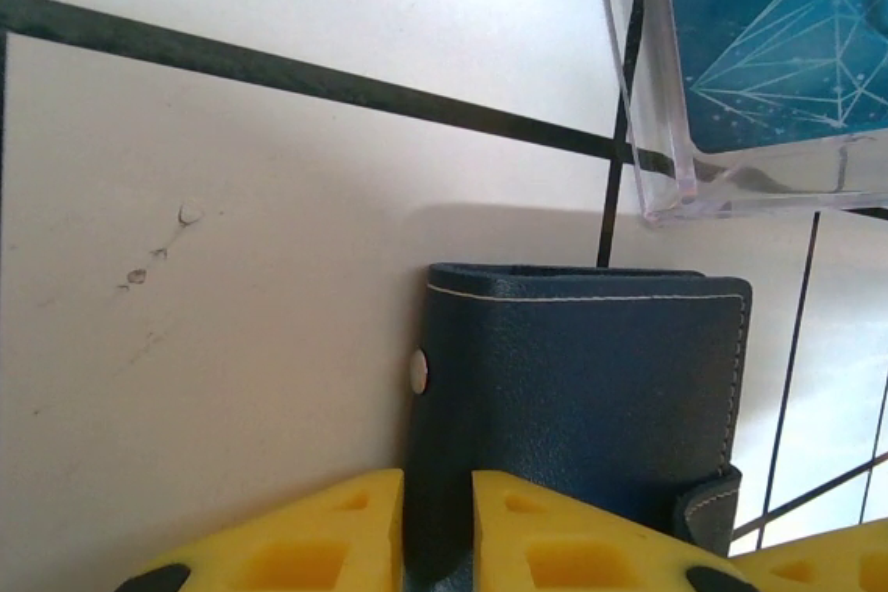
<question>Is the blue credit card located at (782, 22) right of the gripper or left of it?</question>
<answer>I'd say right.</answer>
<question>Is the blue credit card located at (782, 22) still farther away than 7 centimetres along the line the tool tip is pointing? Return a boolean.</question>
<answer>false</answer>
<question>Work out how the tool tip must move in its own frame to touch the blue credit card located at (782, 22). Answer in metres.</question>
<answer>Shift 0.056 metres right, 0.065 metres up and 0.040 metres forward.</answer>
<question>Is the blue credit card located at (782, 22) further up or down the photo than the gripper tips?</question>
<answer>The blue credit card located at (782, 22) is further up in the photo.</answer>
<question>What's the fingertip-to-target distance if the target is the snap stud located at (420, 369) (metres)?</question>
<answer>Distance is 0.021 metres.</answer>
